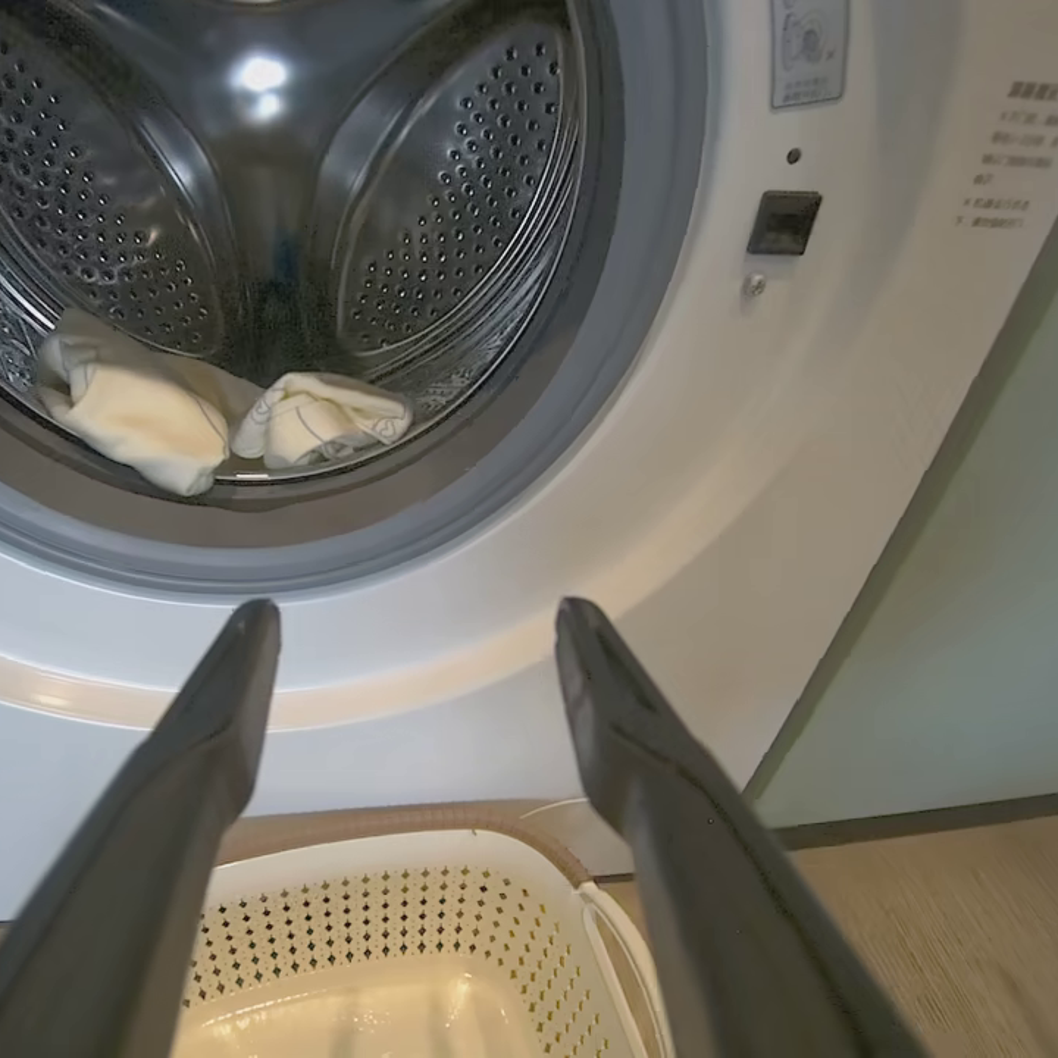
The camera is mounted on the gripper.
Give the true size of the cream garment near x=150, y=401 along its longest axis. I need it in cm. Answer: I'd say 11.0 cm.
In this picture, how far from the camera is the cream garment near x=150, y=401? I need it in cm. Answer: It's about 35.8 cm away.
